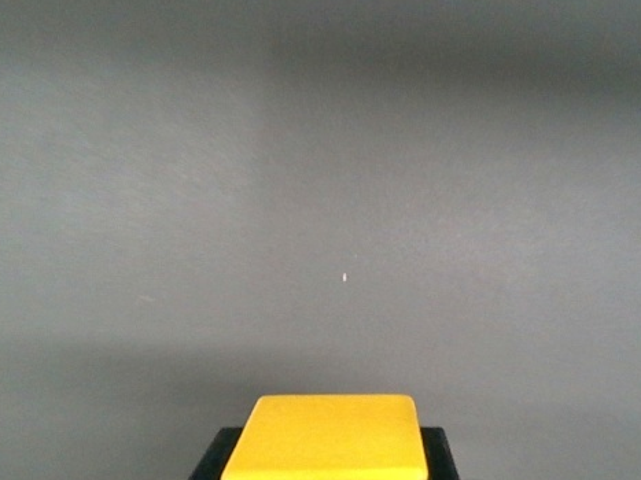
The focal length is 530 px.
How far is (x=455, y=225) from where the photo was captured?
327 millimetres

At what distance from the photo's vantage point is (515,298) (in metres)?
0.322

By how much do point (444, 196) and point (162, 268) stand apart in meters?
0.183

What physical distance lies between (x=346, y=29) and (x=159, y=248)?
0.181 meters

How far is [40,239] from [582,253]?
345 millimetres

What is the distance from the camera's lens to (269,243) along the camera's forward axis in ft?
1.110

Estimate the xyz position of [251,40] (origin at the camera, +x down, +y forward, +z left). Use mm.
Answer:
(-125, 345, 43)

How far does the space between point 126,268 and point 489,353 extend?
0.236m

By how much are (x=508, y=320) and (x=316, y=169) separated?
0.153m

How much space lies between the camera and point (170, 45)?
0.350 m

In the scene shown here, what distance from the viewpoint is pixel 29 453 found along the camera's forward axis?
351 millimetres

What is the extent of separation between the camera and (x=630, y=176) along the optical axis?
0.317m

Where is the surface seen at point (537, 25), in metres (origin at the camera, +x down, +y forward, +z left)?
(-0.132, 0.327, -0.134)

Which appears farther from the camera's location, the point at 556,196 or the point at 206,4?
the point at 206,4

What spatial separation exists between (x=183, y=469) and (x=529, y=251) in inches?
10.26

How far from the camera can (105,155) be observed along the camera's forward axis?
352 millimetres

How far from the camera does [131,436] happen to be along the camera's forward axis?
1.128ft

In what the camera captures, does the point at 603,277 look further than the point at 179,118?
No

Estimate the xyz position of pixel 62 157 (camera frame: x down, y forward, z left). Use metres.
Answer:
(-0.053, 0.355, 0.165)

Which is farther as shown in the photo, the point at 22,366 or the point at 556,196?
the point at 22,366

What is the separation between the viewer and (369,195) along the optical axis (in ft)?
1.093
